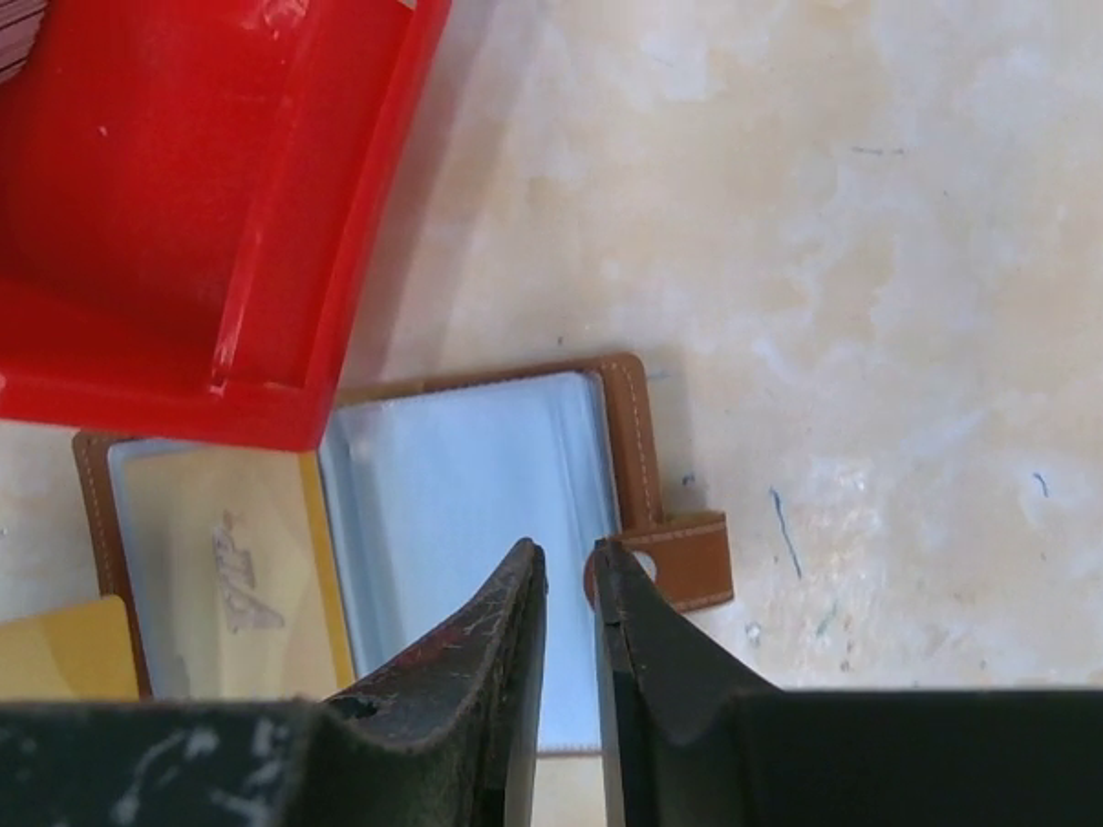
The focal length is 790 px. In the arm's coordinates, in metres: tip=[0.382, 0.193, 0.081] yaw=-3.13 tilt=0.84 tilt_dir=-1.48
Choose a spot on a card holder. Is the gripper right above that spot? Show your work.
Card holder: pixel (681, 540)
Where the gripper would land: (591, 522)
Offset right in the picture ≈ 0.022 m
Offset up in the picture ≈ -0.003 m
Picture right, in the arm's axes = (cos(yaw), sin(yaw)) = (cos(-3.13), sin(-3.13)) = (-1.000, -0.012)
Picture up, in the arm's axes = (-sin(yaw), cos(yaw)) = (0.012, -1.000)
Move = offset right · picture right + offset up · picture up = 0.022 · (-1.000, -0.012) + (-0.003) · (0.012, -1.000) = (-0.022, 0.003) m
New position = tip + move = (0.382, 0.193) + (-0.022, 0.003) = (0.360, 0.196) m
Distance to move = √((-0.022)² + 0.003²) = 0.022 m
Lined up (within 0.02 m)? 0.022 ≥ 0.02, so no
